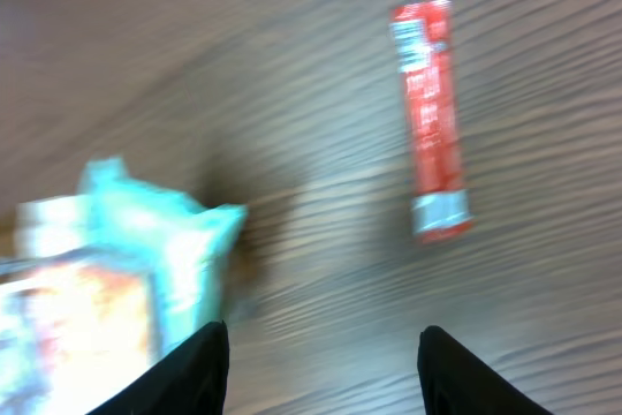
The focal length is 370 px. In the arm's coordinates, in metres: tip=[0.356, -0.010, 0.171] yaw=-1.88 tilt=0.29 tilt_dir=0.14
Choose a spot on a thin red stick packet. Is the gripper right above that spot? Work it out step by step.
Thin red stick packet: at (421, 27)
Going straight down, the gripper lands at: (361, 213)
Offset right in the image ≈ 0.038 m
Offset up in the image ≈ 0.125 m
Image right, in the arm's axes = (cos(yaw), sin(yaw)) = (cos(-1.88), sin(-1.88)) = (-0.304, -0.953)
Image up, in the arm's axes = (-sin(yaw), cos(yaw)) = (0.953, -0.304)
Move = offset right × image right + offset up × image up = 0.038 × (-0.304, -0.953) + 0.125 × (0.953, -0.304) = (0.108, -0.074) m
Target = tip + move = (0.356, -0.010) + (0.108, -0.074) = (0.464, -0.084) m
Distance to move = √(0.108² + (-0.074)²) = 0.131 m
Lined up (within 0.02 m)? 0.131 ≥ 0.02, so no
